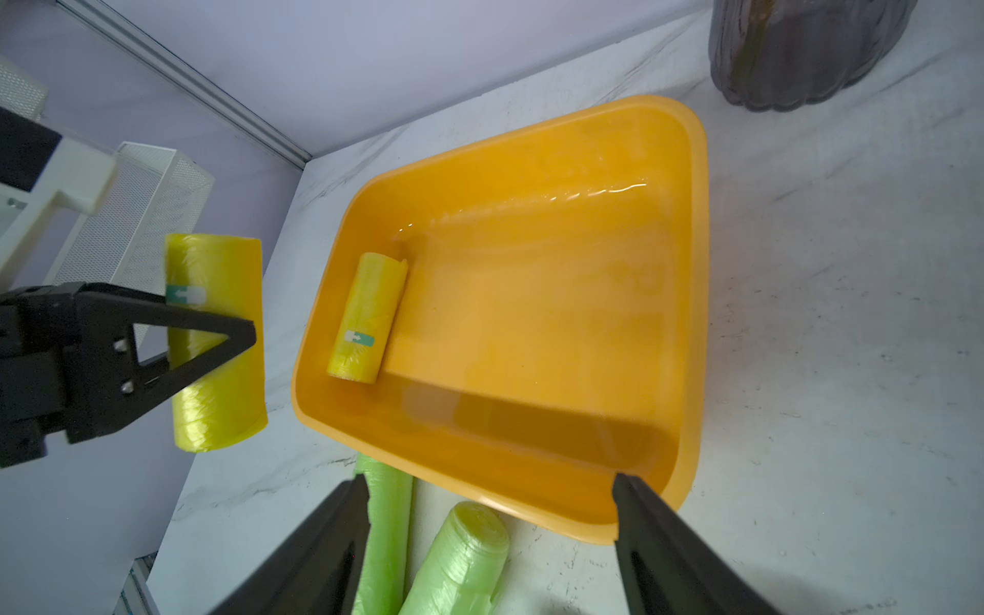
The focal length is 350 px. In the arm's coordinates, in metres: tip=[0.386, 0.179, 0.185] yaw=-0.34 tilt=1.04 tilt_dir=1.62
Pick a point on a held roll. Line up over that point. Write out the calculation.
Held roll: pixel (218, 383)
Going straight down, the gripper lands at: (630, 491)
Gap right in the image ≈ -0.210 m
Gap up in the image ≈ 0.057 m
Image right, in the arm's axes = (cos(yaw), sin(yaw)) = (cos(-0.34), sin(-0.34)) = (0.943, -0.333)
Image up, in the arm's axes = (-sin(yaw), cos(yaw)) = (0.333, 0.943)
Move = gap right · image right + gap up · image up = -0.210 · (0.943, -0.333) + 0.057 · (0.333, 0.943) = (-0.179, 0.124) m
Target = tip + move = (0.386, 0.179) + (-0.179, 0.124) = (0.207, 0.303) m
Length of the move = √((-0.179)² + 0.124²) = 0.218 m
Lined up before moving (within 0.02 m)? 0.218 ≥ 0.02, so no
